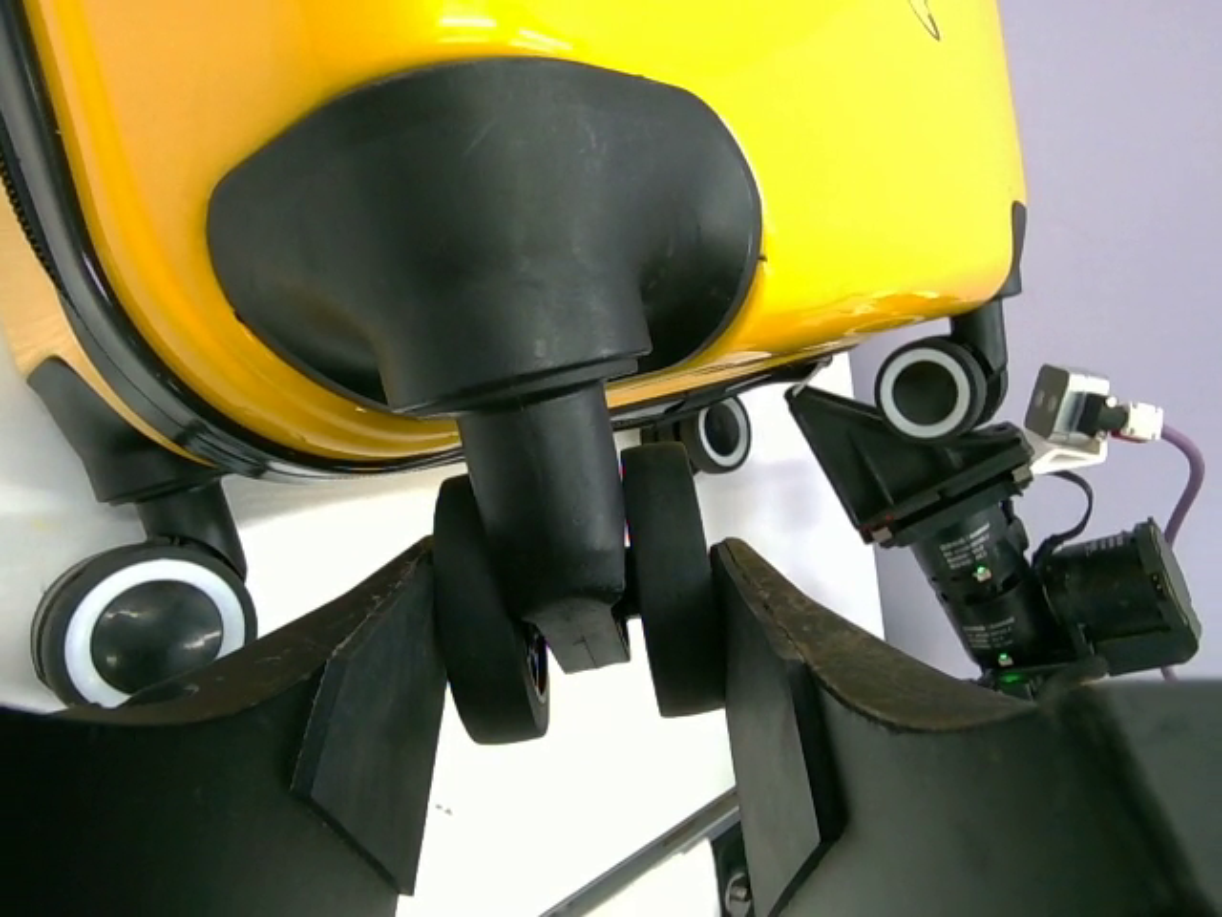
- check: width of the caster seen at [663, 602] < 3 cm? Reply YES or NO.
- YES
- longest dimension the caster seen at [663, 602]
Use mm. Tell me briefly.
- From one end to the other, the caster seen at [663, 602] is roughly 47 mm.
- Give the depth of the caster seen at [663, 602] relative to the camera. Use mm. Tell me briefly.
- From the viewpoint of this photo, the caster seen at [663, 602] is 123 mm away.
